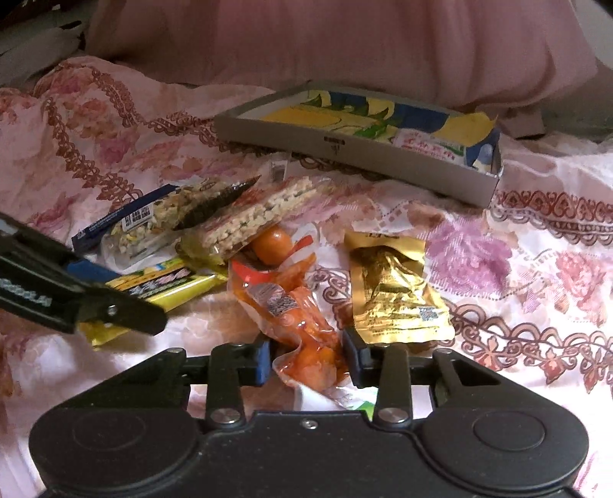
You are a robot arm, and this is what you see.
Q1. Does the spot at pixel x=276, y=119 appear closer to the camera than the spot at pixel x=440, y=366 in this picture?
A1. No.

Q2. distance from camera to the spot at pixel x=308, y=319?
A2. ~12.6 centimeters.

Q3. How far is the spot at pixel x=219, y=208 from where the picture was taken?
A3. ~23.3 centimeters.

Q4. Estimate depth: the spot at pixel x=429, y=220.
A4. ~22.5 centimeters.

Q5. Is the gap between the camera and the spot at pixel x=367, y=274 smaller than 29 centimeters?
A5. Yes.

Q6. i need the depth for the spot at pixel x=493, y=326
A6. ~16.3 centimeters.

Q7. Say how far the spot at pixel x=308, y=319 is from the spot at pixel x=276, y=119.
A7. ~37.7 centimeters.

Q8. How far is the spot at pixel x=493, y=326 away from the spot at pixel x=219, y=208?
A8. ~23.1 centimeters.

